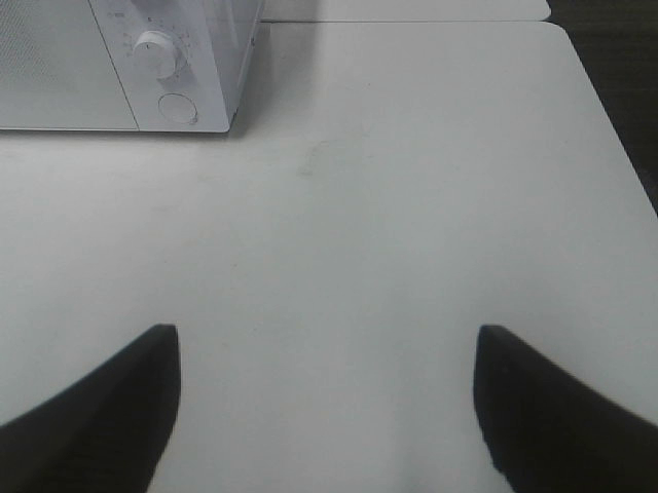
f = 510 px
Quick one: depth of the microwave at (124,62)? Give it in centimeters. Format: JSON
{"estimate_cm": 46.5}

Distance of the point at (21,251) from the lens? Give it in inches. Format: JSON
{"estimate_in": 17.7}

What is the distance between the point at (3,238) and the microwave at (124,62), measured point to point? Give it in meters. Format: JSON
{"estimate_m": 0.191}

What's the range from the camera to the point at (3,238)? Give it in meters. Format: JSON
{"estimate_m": 0.460}

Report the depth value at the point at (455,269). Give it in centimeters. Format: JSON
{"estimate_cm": 42.7}

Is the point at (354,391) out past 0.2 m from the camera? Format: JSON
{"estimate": true}

